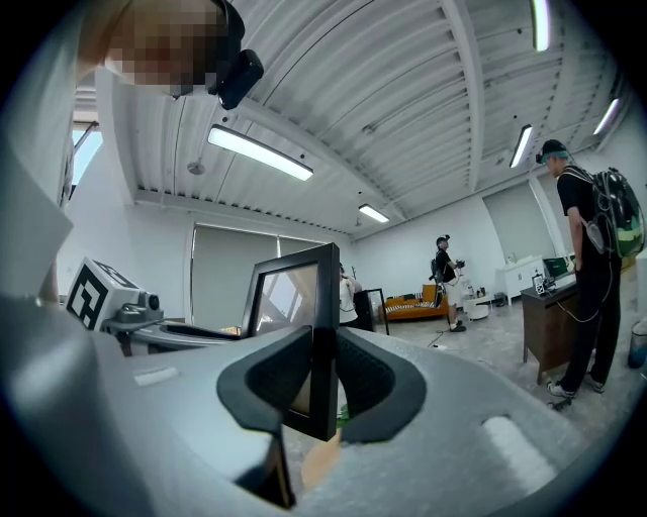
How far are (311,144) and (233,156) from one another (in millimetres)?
995

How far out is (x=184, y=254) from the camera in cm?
191.1

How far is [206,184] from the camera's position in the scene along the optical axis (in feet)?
5.974

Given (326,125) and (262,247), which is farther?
(262,247)

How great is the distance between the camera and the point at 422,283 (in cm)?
363.2

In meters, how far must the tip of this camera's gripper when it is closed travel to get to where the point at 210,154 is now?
2.256

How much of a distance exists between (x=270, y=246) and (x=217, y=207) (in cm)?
135.3

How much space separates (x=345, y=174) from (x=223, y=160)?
1.609 m

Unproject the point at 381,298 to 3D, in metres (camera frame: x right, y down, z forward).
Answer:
(1.088, 0.866, 2.748)

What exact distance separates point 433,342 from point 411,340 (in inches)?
15.75

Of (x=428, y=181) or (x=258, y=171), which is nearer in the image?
(x=258, y=171)

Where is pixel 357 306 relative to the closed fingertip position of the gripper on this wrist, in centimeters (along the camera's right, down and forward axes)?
(70.2, 108.5, 299.9)

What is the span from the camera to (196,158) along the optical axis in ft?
4.445

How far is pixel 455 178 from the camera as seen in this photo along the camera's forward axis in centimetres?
238.4

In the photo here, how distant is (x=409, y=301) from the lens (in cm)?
359.3

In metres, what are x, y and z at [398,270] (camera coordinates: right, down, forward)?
(2.136, 0.488, 4.122)

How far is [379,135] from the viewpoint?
5.088 ft

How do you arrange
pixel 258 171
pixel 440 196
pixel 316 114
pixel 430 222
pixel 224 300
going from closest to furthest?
pixel 316 114 → pixel 258 171 → pixel 224 300 → pixel 440 196 → pixel 430 222

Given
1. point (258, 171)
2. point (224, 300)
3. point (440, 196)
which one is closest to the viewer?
point (258, 171)

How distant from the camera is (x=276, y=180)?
2.129 metres

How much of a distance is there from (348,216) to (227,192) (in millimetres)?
2666

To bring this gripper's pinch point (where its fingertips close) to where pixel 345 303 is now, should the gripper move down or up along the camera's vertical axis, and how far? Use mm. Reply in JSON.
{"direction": "down", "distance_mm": 579}

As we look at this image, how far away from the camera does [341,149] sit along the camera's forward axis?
1744mm

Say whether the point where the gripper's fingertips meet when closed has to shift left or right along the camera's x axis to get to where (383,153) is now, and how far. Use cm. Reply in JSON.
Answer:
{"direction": "right", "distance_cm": 84.2}

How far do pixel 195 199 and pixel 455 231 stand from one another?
556.4 centimetres

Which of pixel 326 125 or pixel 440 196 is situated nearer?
pixel 326 125

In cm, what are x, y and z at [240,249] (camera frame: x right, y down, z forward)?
(-165.4, -6.5, 274.9)
